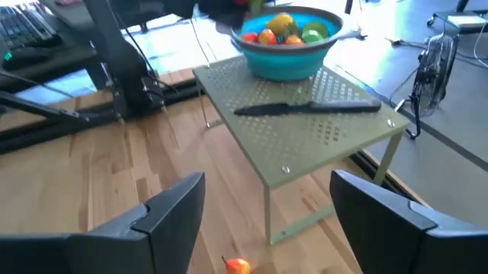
How far in front of the tool tip does the perforated stand at <305, 129> sit along the gripper's pointing direction, ignoring sideways offset?
Answer: About 23.1 cm
Could you tell me how far to the left or right the perforated stand at <305, 129> is from the fingers?
Answer: Right: 6.8 cm
